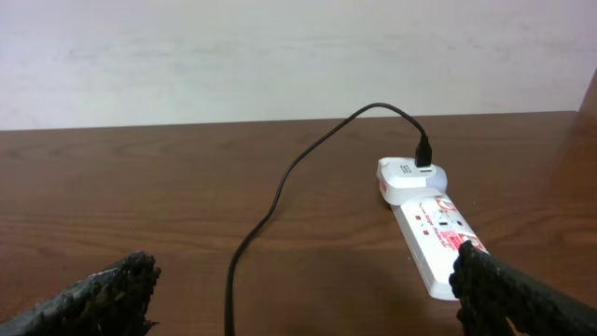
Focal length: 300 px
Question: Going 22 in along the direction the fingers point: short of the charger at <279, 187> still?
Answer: No.

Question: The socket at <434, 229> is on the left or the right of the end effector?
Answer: Right.

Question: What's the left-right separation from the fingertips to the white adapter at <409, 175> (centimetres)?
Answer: Right: 12 cm.

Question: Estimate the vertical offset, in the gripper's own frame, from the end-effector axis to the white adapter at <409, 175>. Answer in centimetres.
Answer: Down: 7 cm.

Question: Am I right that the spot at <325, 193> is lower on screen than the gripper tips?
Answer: No.

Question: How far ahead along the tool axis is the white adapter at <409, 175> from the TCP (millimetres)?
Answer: 224 mm.

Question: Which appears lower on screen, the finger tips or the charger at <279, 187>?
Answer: The finger tips.

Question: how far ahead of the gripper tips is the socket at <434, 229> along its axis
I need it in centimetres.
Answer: 18 cm.

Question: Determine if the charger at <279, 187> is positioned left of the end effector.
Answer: Yes.

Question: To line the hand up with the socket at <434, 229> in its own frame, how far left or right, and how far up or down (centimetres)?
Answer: Right: 14 cm, then down: 11 cm.

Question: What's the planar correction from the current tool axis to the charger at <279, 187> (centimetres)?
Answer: Left: 2 cm, then down: 12 cm.

